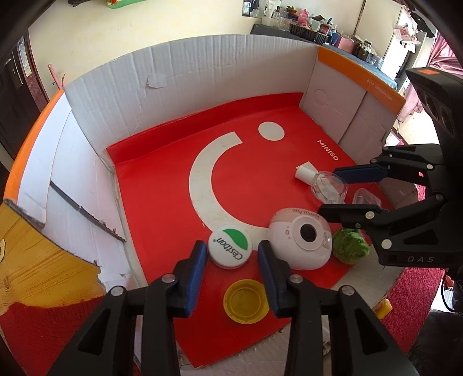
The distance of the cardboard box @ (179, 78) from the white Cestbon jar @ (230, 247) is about 149 millimetres.
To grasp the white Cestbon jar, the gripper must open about 30 millimetres.
